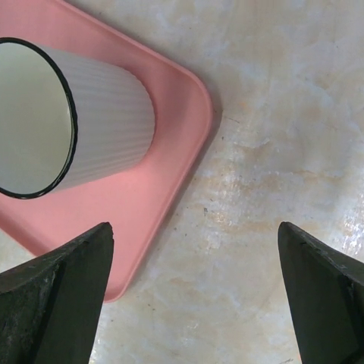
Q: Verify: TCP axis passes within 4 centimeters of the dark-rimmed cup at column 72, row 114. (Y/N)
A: N
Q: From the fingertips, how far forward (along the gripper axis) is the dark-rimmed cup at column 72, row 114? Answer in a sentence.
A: The axial distance from the jaws to the dark-rimmed cup at column 72, row 114 is 2.2 inches.
